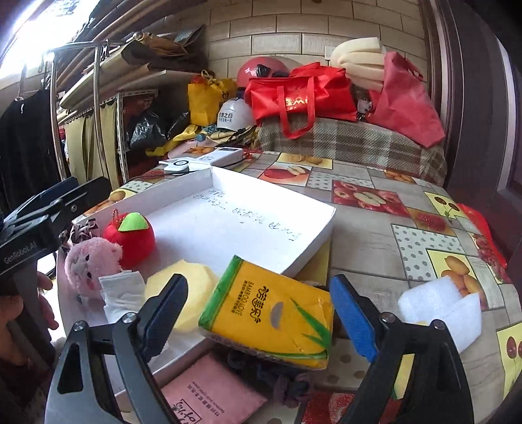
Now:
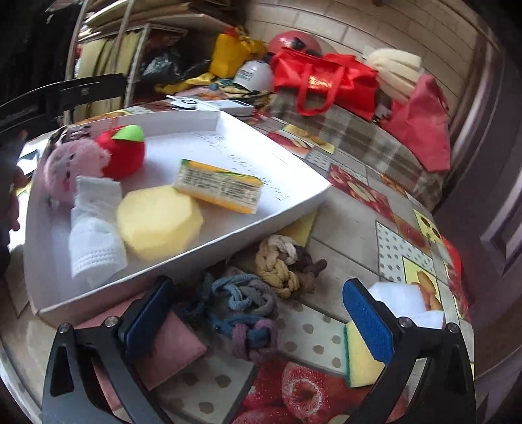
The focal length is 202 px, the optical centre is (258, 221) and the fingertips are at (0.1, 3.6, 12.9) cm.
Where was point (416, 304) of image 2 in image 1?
[449, 295]
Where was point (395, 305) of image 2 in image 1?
[427, 306]
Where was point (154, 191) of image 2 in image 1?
[171, 269]
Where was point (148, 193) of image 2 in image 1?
[167, 272]
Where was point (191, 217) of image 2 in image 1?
[211, 284]
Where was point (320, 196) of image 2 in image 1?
[330, 222]
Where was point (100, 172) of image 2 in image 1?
[117, 264]
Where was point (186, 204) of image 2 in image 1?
[203, 274]
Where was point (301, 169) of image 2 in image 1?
[302, 204]
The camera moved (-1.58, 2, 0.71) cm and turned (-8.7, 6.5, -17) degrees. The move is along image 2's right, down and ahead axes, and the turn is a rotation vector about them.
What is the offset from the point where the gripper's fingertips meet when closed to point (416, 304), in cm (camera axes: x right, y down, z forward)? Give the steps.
Same point in image 1: (449, 295)
Lens distortion: too large to triangulate
Depth by eye ≈ 15.6 cm
Right of the camera ≈ 17.4 cm
Down from the camera ≈ 9.2 cm
From the fingertips = (right, down, depth) - fingertips = (17.4, 9.2, 15.6) - (0.1, 3.6, 12.9) = (17.3, 5.6, 2.7) cm
Between the fingers? no
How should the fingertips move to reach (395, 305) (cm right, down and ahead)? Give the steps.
Same point in image 1: (427, 306)
Lens distortion: too large to triangulate
Depth by eye ≈ 15.2 cm
Right of the camera ≈ 13.5 cm
Down from the camera ≈ 8.3 cm
From the fingertips = (right, down, depth) - fingertips = (13.5, 8.3, 15.2) - (0.1, 3.6, 12.9) = (13.4, 4.7, 2.3) cm
Between the fingers? no
